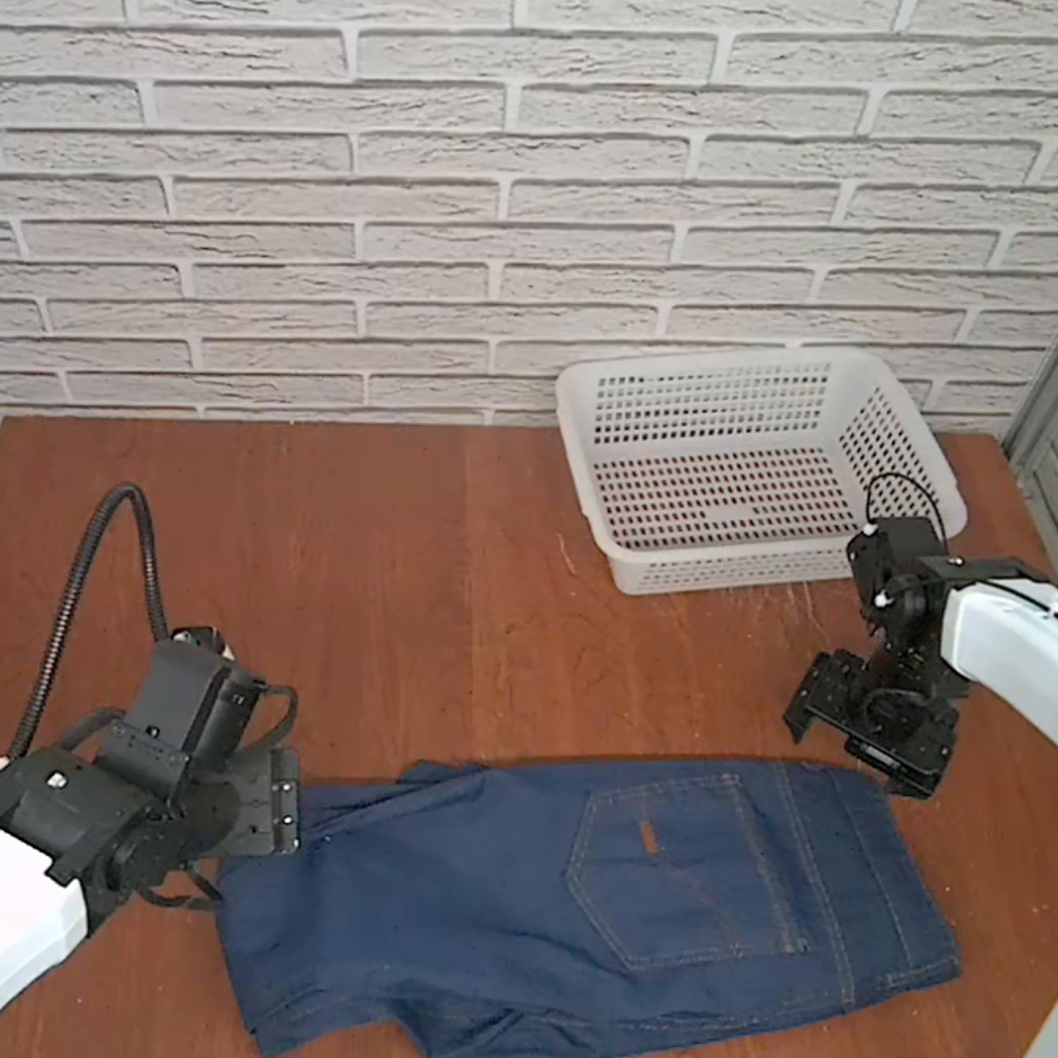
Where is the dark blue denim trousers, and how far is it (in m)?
(456, 914), 0.876 m
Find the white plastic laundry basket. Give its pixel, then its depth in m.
(692, 469), 1.224 m
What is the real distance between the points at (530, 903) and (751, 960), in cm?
16.9
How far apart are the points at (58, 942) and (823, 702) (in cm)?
59.3
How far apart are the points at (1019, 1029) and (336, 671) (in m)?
0.620
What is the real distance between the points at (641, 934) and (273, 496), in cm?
58.5
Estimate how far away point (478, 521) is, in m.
1.184
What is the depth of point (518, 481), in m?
1.217
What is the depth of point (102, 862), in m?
0.538
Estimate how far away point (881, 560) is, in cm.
82.7
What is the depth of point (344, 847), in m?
0.866
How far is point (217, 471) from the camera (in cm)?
122.4
